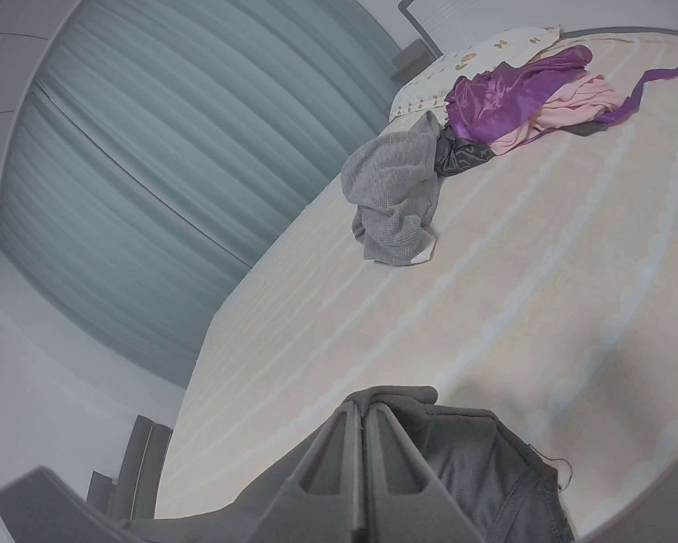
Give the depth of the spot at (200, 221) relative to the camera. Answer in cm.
135.6 centimeters
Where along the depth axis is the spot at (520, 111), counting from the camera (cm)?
22.9 centimeters
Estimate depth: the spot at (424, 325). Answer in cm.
21.7 centimeters
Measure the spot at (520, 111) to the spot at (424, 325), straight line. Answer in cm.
32.5 centimeters
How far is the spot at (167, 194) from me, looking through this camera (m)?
1.235 meters
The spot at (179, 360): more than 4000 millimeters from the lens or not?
Nope
